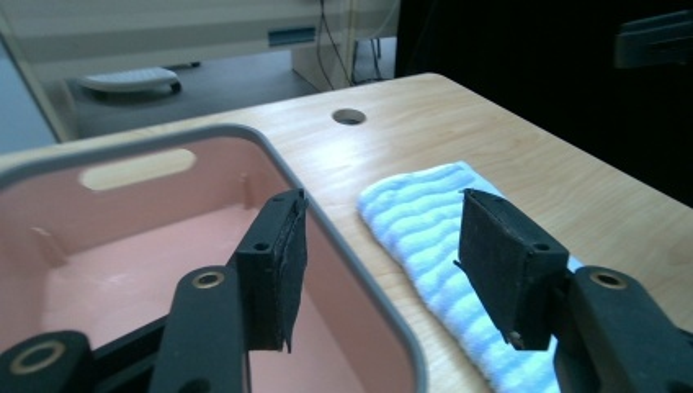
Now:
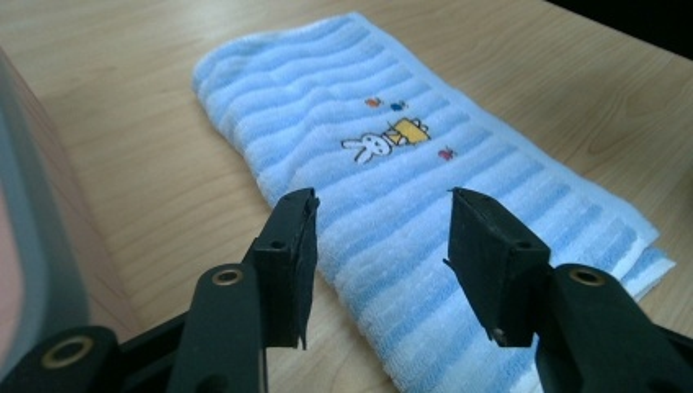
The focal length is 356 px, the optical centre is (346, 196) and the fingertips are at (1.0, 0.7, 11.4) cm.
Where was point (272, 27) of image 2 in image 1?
[409, 170]
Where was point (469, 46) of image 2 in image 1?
[543, 192]
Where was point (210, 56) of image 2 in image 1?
[372, 188]
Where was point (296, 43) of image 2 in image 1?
[425, 182]
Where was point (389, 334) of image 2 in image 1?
out of view
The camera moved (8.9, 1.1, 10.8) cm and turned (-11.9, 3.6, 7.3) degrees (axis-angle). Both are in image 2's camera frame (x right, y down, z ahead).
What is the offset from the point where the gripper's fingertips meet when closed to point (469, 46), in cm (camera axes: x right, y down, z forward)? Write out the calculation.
In image 1: (543, 192)
Lens distortion: small
Without the rotation = (543, 192) rotated by (11.9, -3.6, -7.3) degrees = (514, 94)
Parallax in y = 94 - 46 = 48 px
Pixels from centre = 94 - 196 = -102 px
Depth = (focal length · move down - pixels from centre · move ahead) / parallax = (356 · 1.1 - (-102) · 10.8) / 48 = (391.6 - (-1101.6)) / 48 = 1493.2 / 48 = 31.1 cm
Right of the camera ≈ 10.8 cm
Down from the camera ≈ -13.2 cm
From the fingertips = (right, down, depth) - fingertips = (10.8, -13.2, 31.1) - (1.0, 0.7, 11.4) = (9.8, -13.9, 19.7) cm
Between the fingers? no
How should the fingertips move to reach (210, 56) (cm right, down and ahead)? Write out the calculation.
In image 1: (372, 188)
Lens distortion: small
Without the rotation = (372, 188) rotated by (11.9, -3.6, -7.3) degrees = (344, 111)
Parallax in x = 344 - 210 = 134 px
Pixels from centre = 344 - 346 = -2 px
Depth = (focal length · move right - pixels from centre · move ahead) / parallax = (356 · 8.9 - (-2) · 10.8) / 134 = (3168.4 - (-21.6)) / 134 = 3190 / 134 = 23.8 cm
Right of the camera = (x - centre x) · depth / focal length = (210 - 346) · 23.8 / 356 = -9.1 cm
Down from the camera = (y - centre y) · depth / focal length = (56 - 196) · 23.8 / 356 = -9.4 cm
From the fingertips = (right, down, depth) - fingertips = (-9.1, -9.4, 23.8) - (1.0, 0.7, 11.4) = (-10.1, -10.1, 12.4) cm
Between the fingers? no
